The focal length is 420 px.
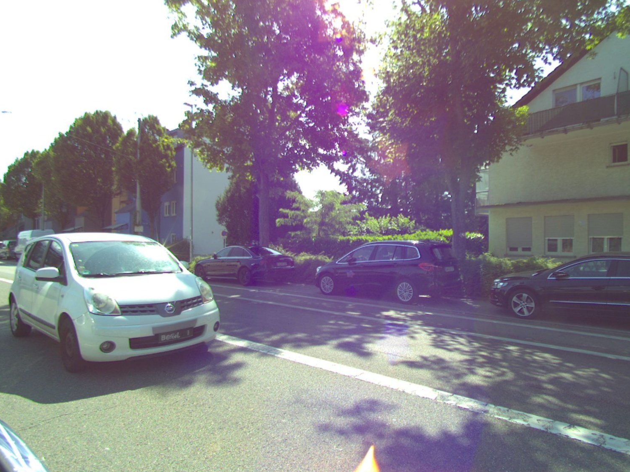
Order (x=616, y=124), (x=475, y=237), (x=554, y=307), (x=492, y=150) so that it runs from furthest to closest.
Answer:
(x=475, y=237) > (x=616, y=124) > (x=492, y=150) > (x=554, y=307)

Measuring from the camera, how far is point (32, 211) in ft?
180

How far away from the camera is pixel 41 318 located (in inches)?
224

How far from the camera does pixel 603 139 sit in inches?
635

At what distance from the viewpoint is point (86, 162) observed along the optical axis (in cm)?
3880

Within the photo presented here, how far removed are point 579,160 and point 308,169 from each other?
478 inches

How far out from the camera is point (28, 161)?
5515cm

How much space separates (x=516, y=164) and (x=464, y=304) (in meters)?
11.4

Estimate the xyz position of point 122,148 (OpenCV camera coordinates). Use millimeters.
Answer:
(-14920, -6648, 33887)

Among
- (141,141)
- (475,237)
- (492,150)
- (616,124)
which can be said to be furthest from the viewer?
(141,141)

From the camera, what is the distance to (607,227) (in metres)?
16.1

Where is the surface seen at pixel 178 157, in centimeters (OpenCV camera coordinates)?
(-1140, -639, 3618)

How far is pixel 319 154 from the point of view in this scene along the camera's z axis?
66.7 ft

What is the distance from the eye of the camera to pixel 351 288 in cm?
1205

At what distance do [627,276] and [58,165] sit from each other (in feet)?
141

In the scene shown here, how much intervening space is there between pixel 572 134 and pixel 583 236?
4.11 meters

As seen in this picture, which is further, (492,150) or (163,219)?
(163,219)

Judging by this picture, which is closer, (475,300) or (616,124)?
(475,300)

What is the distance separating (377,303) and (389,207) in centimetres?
3223

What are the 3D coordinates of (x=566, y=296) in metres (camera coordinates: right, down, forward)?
(4.90, 1.14, 7.90)

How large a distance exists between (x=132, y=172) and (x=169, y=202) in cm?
394

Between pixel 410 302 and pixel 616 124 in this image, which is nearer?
pixel 410 302

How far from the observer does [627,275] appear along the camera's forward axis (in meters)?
7.44
